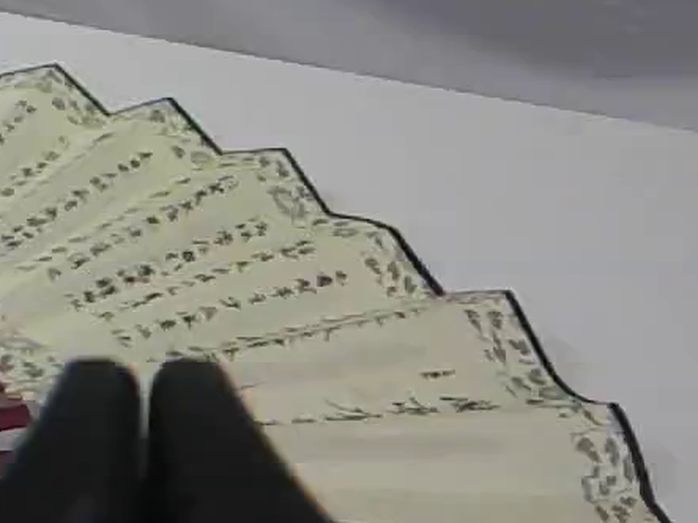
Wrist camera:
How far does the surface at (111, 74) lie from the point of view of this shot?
63.6 centimeters
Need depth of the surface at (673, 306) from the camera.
58.0 centimeters
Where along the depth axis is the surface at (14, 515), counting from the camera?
8.8 centimeters
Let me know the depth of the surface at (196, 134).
58.8 centimeters
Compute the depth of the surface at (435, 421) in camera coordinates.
46.8 centimeters
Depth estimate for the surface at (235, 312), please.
49.0 centimeters
